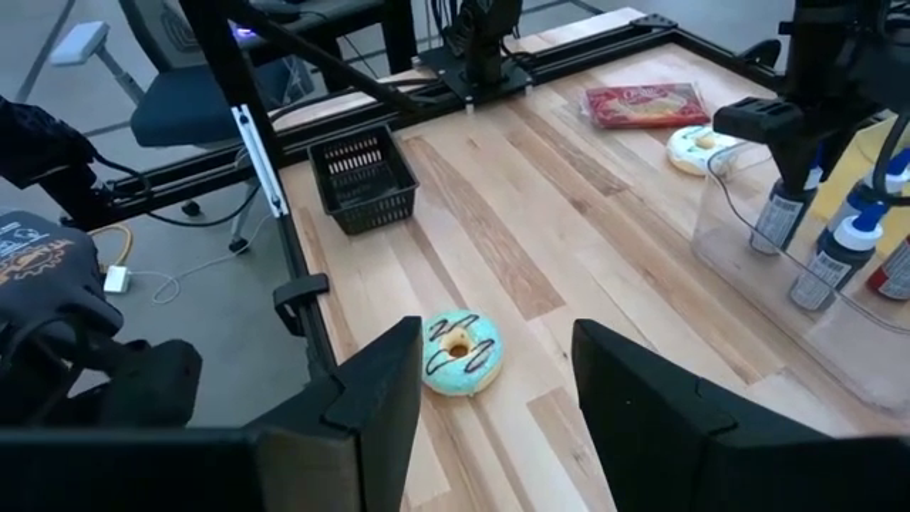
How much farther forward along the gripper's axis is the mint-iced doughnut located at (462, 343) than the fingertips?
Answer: approximately 272 mm
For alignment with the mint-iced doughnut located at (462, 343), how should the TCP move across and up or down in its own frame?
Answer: 5 mm left and 165 mm down
